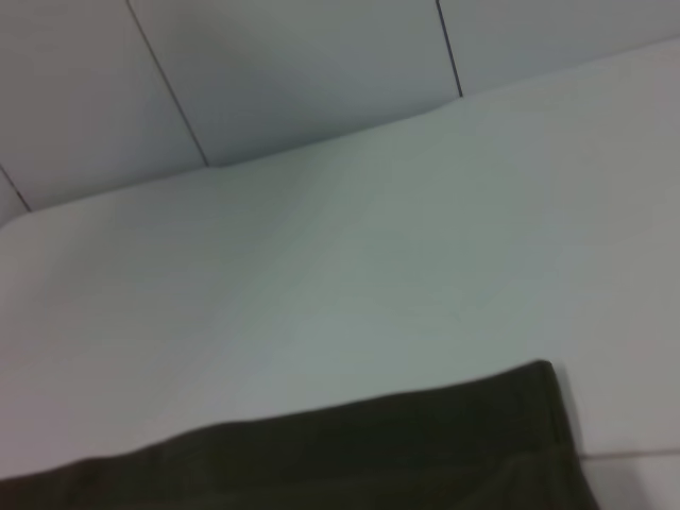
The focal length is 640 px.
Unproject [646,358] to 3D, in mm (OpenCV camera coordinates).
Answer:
(170, 58, 368)

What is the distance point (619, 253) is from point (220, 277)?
367 mm

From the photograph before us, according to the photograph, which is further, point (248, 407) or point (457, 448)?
point (248, 407)

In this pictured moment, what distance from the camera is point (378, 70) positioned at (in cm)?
81.5

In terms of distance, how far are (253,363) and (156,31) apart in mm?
530

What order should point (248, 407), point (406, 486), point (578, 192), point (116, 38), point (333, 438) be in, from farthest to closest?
point (116, 38), point (578, 192), point (248, 407), point (333, 438), point (406, 486)

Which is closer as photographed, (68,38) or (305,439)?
(305,439)

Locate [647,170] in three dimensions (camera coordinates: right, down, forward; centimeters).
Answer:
(24.9, -7.1, 53.7)

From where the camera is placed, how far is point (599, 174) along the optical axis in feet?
1.829

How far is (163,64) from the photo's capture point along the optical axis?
2.828 ft

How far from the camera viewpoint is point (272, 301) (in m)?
0.566

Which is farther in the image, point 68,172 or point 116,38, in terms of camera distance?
point 68,172

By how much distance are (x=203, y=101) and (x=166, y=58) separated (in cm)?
7.0

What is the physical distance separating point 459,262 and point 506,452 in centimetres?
19.9

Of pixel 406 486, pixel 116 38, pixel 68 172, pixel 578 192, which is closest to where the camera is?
pixel 406 486

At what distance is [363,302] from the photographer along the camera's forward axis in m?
0.515

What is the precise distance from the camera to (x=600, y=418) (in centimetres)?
34.4

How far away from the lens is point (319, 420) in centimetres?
41.6

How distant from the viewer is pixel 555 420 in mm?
352

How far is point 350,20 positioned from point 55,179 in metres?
0.553

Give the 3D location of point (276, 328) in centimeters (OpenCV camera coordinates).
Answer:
(-5.7, 5.9, 52.7)

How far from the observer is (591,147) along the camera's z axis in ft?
1.980

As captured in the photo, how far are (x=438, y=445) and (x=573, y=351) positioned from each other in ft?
0.335
